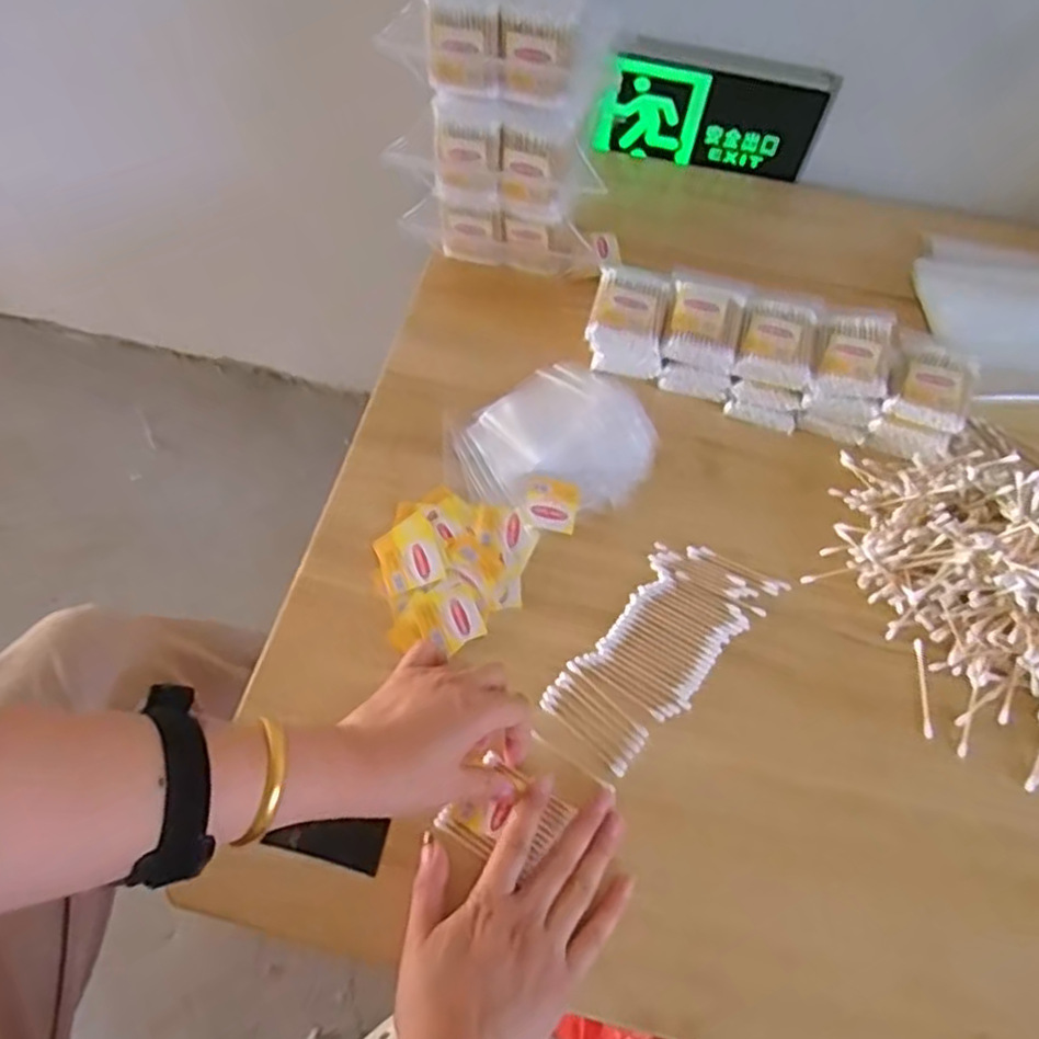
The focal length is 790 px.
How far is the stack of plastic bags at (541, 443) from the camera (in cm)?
64.6
